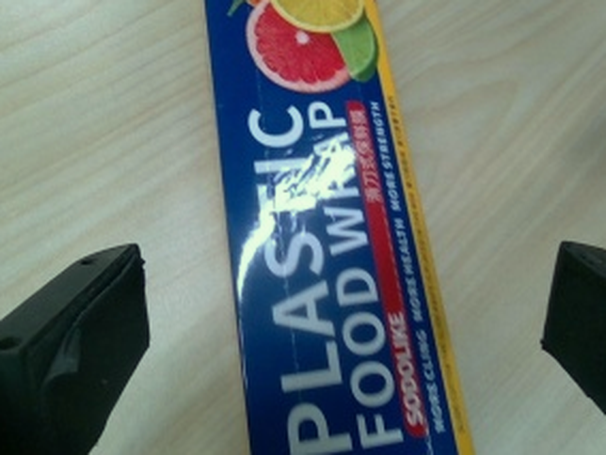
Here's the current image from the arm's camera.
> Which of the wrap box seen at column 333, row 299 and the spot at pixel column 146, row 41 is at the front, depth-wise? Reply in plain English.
In the comparison between the wrap box seen at column 333, row 299 and the spot at pixel column 146, row 41, the closer to the camera is the wrap box seen at column 333, row 299.
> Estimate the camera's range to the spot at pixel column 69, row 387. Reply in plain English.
Measured from the camera, the spot at pixel column 69, row 387 is 67 millimetres away.
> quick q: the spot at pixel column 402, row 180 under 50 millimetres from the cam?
No.
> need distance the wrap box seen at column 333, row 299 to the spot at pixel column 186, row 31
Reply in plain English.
As the crow flies, the wrap box seen at column 333, row 299 to the spot at pixel column 186, row 31 is 132 millimetres.
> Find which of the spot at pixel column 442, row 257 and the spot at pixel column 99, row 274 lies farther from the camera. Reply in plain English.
Comparing the spot at pixel column 442, row 257 with the spot at pixel column 99, row 274, the object at greater depth is the spot at pixel column 442, row 257.
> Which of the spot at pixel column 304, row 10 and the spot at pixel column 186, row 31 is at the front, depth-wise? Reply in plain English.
Between the spot at pixel column 304, row 10 and the spot at pixel column 186, row 31, the one that comes first in depth is the spot at pixel column 304, row 10.
